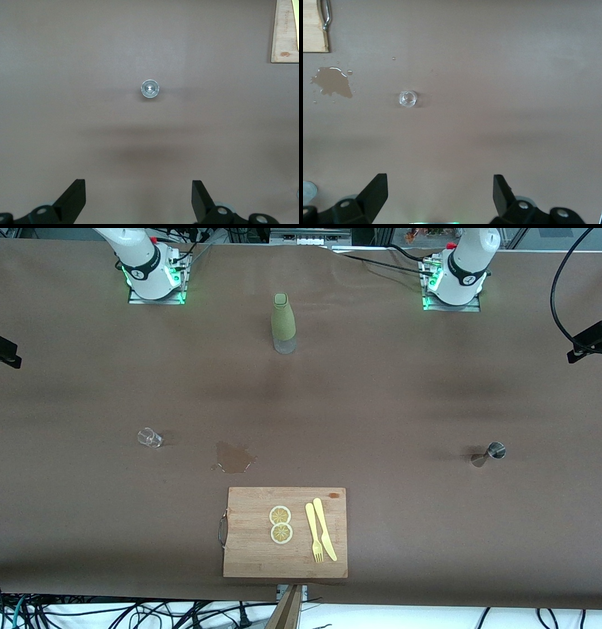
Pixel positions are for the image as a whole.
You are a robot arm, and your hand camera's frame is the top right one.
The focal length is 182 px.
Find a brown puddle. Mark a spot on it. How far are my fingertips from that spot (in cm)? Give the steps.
Where the fingertips would meet: pixel (442, 178), depth ≈ 16.4 cm
Brown puddle: pixel (333, 81), depth ≈ 57.4 cm
Forward = object depth − fingertip depth = 57.4 − 16.4 = 41.0 cm
Right of the fingertips ≈ -37.4 cm
Down from the fingertips ≈ -16.0 cm
Straight-line distance = √(forward² + right² + down²) = √(41.0² + (-37.4)² + (-16.0)²) = 57.8 cm
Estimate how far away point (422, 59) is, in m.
0.570
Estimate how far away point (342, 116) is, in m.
0.599
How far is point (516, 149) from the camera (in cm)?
65.0
